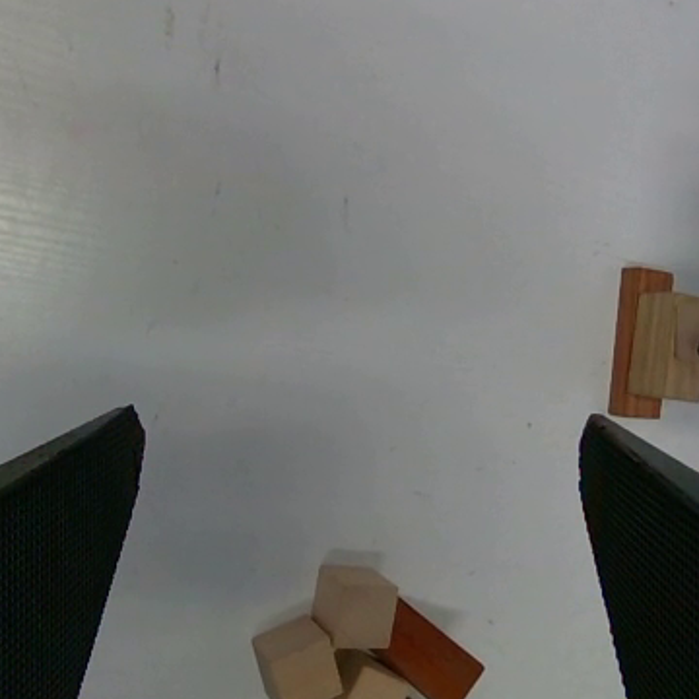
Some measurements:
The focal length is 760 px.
Query: Suppose the robot is aiming for the tan cube at (296,657) but is positioned above the reddish-brown block at (420,653) by mistake. To fix this, should it move right or left?
A: right
B: left
Result: B: left
Query: Suppose the frame were flipped horizontally; would the reddish-brown block at (420,653) then be rightward of the tan cube at (296,657)?
A: yes
B: no
Result: B: no
